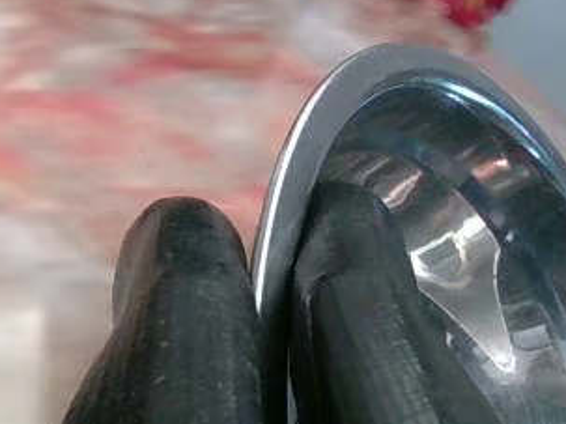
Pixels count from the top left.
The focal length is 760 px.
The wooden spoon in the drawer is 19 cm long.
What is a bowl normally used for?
Holding food or liquids.
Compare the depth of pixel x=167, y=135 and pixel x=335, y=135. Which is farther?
My answer is pixel x=167, y=135.
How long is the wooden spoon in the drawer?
The wooden spoon in the drawer is 19 cm long.
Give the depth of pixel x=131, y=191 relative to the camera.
It's roughly 31.2 cm from the lens.
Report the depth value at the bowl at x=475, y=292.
Its depth is about 18.3 cm.
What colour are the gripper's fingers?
The gripper's fingers are black.
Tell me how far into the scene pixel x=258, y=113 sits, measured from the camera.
That's 44.4 cm.
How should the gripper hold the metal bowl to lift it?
Pinch its rim firmly and keep it level.
